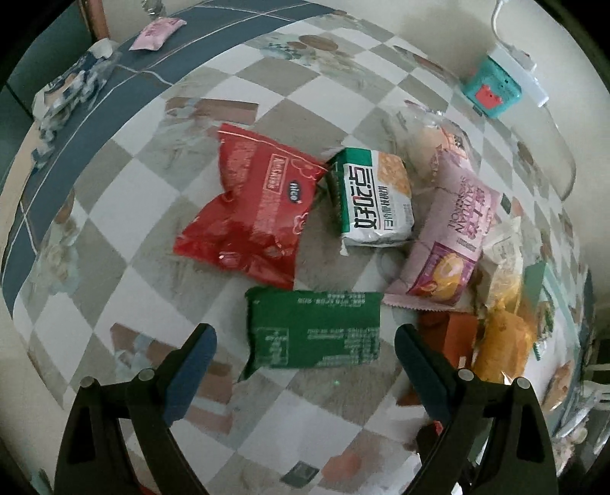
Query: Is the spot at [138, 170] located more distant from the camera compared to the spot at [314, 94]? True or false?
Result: False
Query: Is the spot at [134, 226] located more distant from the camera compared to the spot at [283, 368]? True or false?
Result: True
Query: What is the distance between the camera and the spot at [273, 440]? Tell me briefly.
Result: Depth: 12 cm.
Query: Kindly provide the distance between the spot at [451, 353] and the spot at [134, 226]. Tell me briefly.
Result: It's about 23 cm.
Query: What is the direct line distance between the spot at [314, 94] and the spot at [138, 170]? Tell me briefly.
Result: Looks like 17 cm.
